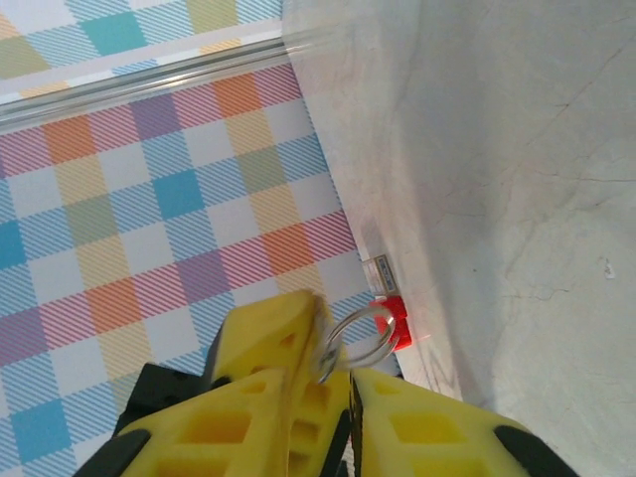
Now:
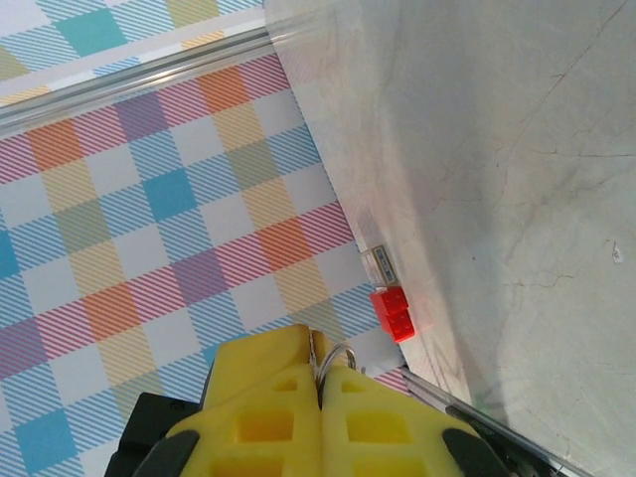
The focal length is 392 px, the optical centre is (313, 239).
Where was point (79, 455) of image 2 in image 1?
[72, 446]
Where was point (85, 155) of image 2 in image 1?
[98, 151]
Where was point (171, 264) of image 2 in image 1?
[175, 263]
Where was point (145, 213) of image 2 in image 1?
[153, 210]
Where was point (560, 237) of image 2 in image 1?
[558, 253]
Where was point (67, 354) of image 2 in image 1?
[67, 345]
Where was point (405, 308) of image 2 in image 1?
[404, 317]
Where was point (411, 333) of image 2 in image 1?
[408, 342]
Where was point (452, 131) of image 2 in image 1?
[461, 149]
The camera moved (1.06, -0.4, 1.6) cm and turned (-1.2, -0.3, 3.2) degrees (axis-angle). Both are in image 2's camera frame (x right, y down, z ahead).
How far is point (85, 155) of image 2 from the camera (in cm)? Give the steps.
Same point in image 1: (98, 151)
Lens distortion: small
Without the rotation = (98, 151) rotated by (1.2, 0.3, -3.2) degrees = (95, 155)
Parallax in x = 95 - 85 = 10 px
Pixels from centre = 95 - 313 = -218 px
Depth = (focal length × move right - pixels from centre × move ahead) / parallax = (392 × 1.06 - (-218) × 1.6) / 10 = (415.52 - (-348.8)) / 10 = 764.32 / 10 = 76.4 cm
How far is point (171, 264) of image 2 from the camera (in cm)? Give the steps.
Same point in image 1: (175, 263)
Lens distortion: small
Without the rotation = (175, 263) rotated by (1.2, 0.3, -3.2) degrees = (179, 262)
Parallax in x = 179 - 171 = 8 px, too small to triangulate
Depth ≈ 74.6 cm
